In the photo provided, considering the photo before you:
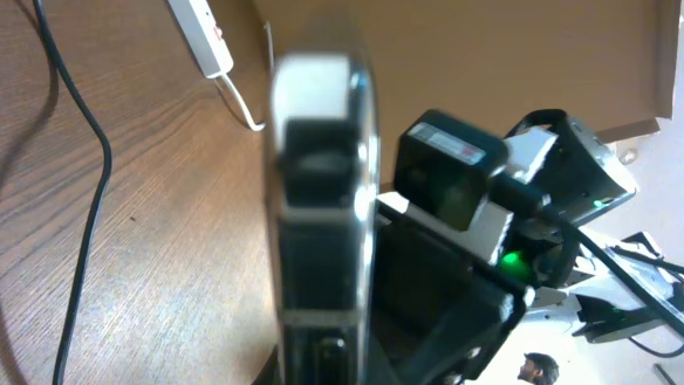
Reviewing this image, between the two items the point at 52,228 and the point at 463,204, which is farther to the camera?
the point at 52,228

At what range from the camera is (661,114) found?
831 millimetres

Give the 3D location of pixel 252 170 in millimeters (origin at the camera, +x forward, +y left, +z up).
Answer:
(535, 126, 31)

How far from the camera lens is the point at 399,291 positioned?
0.623 feet

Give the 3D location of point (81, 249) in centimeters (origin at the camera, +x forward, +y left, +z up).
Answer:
(23.3, 16.3, -3.6)

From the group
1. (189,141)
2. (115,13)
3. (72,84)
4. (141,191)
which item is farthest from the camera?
(189,141)

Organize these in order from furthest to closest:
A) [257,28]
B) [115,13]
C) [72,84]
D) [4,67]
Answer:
[257,28]
[115,13]
[72,84]
[4,67]

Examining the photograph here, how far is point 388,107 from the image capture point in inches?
33.21

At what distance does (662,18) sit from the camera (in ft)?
2.448

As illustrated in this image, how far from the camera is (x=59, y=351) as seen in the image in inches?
7.95

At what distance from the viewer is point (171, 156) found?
35.5 centimetres

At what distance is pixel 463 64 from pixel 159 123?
2.100ft

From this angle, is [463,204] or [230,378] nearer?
[463,204]

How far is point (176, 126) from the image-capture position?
378 millimetres

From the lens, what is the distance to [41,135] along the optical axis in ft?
0.752

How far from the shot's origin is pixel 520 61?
0.783 m

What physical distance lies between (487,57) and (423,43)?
13.6 cm

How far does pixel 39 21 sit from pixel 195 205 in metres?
0.185

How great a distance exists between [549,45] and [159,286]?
0.820 meters

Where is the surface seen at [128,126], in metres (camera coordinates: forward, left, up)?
(0.308, 0.175, 0.054)

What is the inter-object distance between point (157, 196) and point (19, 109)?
0.386 feet

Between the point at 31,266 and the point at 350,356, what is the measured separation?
8.60 inches

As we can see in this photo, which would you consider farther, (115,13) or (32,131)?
(115,13)
